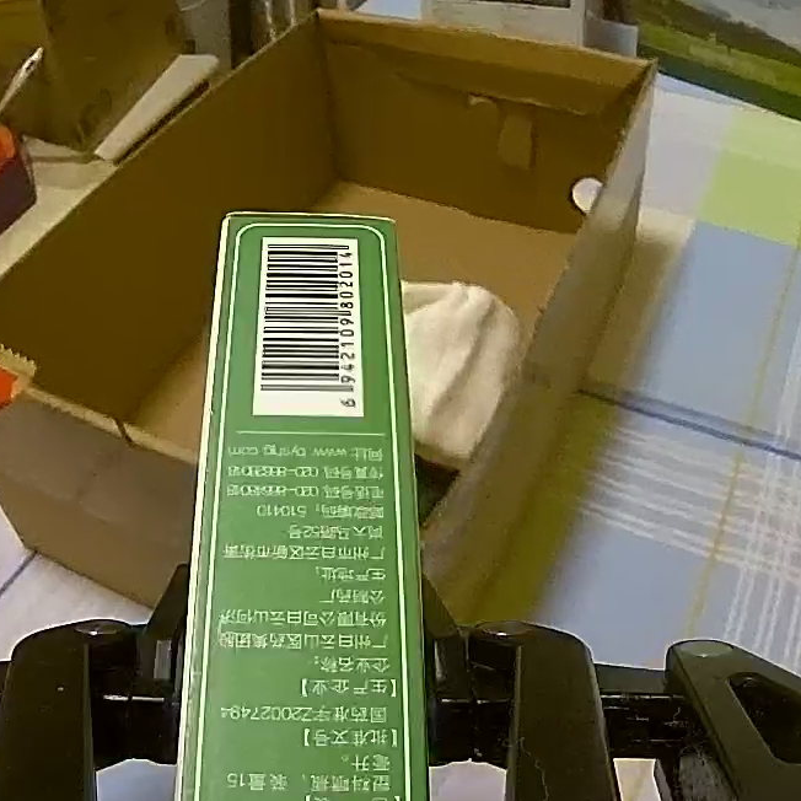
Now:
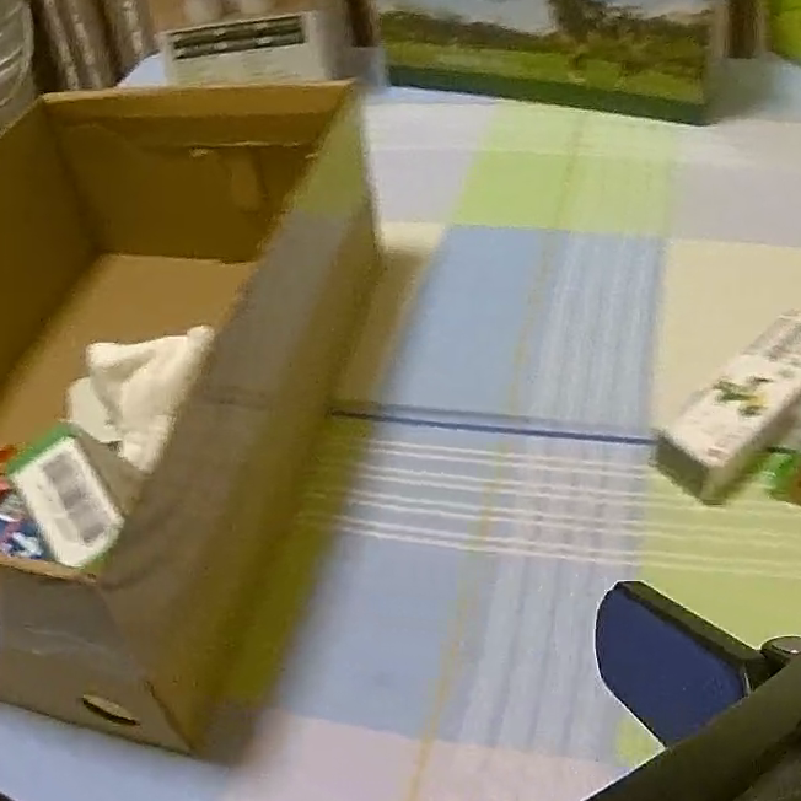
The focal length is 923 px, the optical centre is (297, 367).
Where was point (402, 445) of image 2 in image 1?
[646, 437]
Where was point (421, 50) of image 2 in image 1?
[676, 38]
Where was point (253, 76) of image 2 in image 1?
[508, 30]
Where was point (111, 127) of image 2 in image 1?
[382, 54]
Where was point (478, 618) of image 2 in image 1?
[710, 628]
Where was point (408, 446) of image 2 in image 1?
[652, 440]
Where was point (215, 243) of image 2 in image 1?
[468, 194]
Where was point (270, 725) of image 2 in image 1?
hidden
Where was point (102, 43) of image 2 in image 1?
out of view
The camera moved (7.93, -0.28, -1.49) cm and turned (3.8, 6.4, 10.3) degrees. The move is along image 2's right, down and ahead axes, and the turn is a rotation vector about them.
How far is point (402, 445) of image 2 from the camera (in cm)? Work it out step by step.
Same point in image 1: (646, 437)
Lens distortion: too large to triangulate
Depth: about 47.2 cm
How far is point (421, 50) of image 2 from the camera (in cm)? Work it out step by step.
Same point in image 1: (676, 38)
Lens distortion: too large to triangulate
Depth: about 72.4 cm
